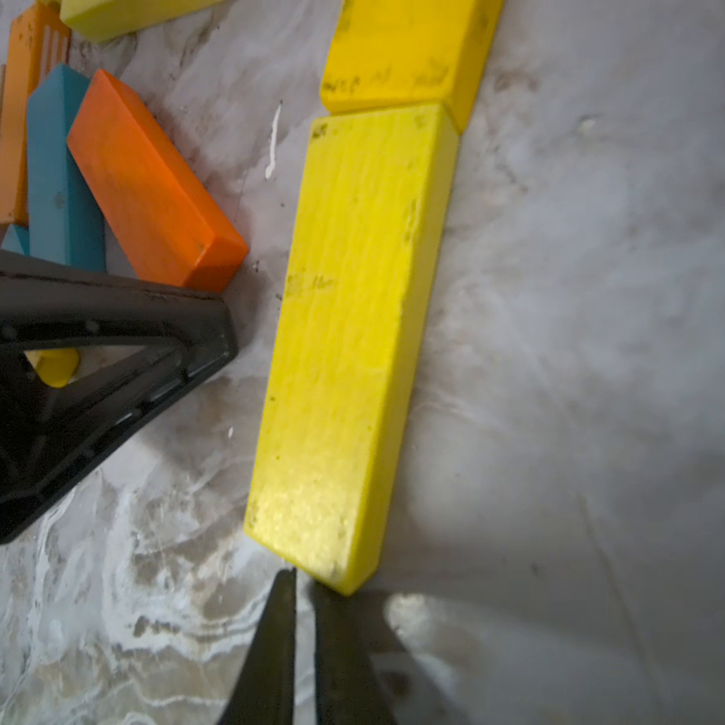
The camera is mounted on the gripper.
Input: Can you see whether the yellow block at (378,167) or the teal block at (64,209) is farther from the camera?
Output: The teal block
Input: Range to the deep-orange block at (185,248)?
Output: ~108 mm
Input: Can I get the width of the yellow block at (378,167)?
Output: ~30 mm
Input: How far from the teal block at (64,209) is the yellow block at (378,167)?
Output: ~124 mm
